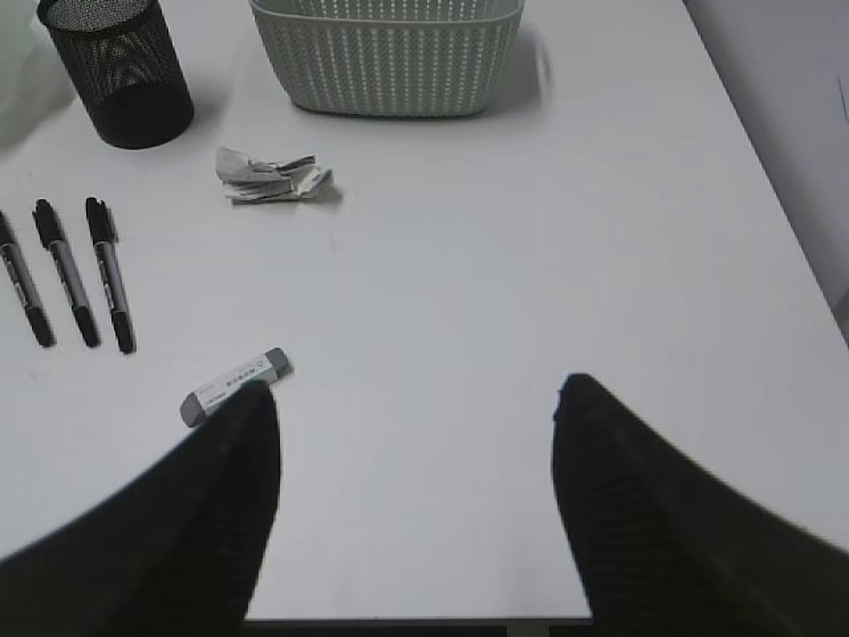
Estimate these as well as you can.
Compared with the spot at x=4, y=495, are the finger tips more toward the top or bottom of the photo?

Top.

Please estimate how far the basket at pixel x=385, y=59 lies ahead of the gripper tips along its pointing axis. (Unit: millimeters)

399

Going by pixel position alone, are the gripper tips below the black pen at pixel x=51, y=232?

Yes.

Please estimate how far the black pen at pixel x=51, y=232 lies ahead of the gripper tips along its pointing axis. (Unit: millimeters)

322

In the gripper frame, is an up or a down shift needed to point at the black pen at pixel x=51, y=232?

down

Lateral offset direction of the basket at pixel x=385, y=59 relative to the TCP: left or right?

left

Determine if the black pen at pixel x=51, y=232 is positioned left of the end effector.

Yes.

